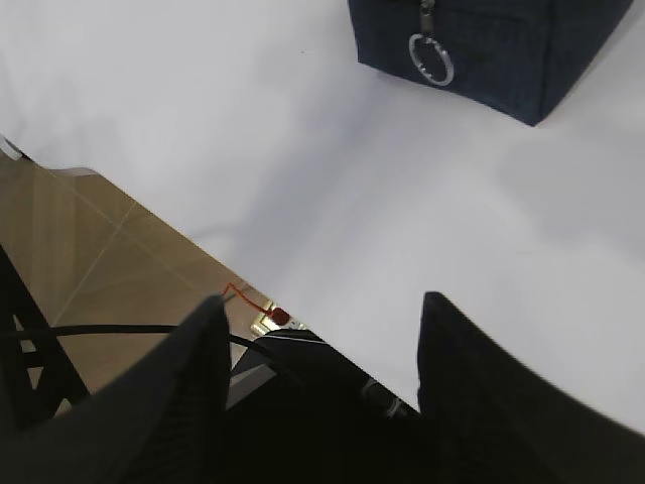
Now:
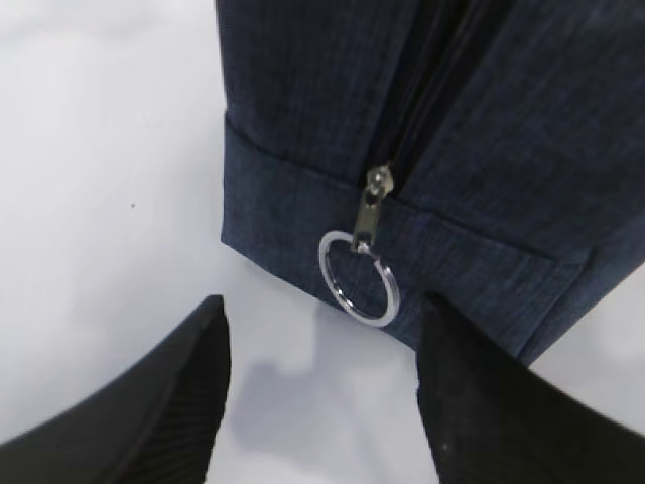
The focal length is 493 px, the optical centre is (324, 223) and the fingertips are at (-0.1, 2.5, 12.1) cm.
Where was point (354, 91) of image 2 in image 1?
out of view
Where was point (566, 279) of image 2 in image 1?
[541, 33]
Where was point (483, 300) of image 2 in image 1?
[502, 55]
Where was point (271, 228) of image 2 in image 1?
[382, 42]
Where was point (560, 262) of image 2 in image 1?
[531, 22]
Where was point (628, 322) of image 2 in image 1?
out of view
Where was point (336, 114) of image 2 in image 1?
out of view
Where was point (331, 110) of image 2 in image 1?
out of view
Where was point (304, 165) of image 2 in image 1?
[389, 1]
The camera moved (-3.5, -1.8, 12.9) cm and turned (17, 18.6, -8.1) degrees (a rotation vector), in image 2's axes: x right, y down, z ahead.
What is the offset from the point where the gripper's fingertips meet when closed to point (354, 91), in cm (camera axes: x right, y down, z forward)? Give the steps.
Match in image 1: out of view, so can't triangulate
Depth by eye ≈ 10.2 cm
Right of the camera = (x - centre x) * depth / focal length = (354 - 324) * 10.2 / 493 = 0.6 cm
Down from the camera = (y - centre y) * depth / focal length = (91 - 223) * 10.2 / 493 = -2.7 cm
From the fingertips = (right, down, depth) - fingertips = (0.6, -2.7, 10.2) - (-0.1, 2.5, 12.1) = (0.7, -5.2, -1.9) cm
Between the fingers? no
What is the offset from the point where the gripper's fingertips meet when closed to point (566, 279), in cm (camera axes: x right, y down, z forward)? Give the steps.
Match in image 1: (541, 33)
Lens distortion: small
With the camera's turn undone = (541, 33) rotated by (-17, -18.6, 8.1) degrees = (373, 214)
Disparity in x = 373 - 566 = -193 px
Pixels from centre = 373 - 324 = 49 px
Depth = (focal length * move right - pixels from centre * move ahead) / disparity = (493 * (-3.5) - 49 * 12.9) / (-193) = (-1725.5 - 632.1) / (-193) = -2357.6 / (-193) = 12.2 cm
Right of the camera = (x - centre x) * depth / focal length = (566 - 324) * 12.2 / 493 = 6.0 cm
Down from the camera = (y - centre y) * depth / focal length = (279 - 223) * 12.2 / 493 = 1.4 cm
From the fingertips = (right, down, depth) - fingertips = (6.0, 1.4, 12.2) - (-0.1, 2.5, 12.1) = (6.1, -1.1, 0.1) cm
Between the fingers? no
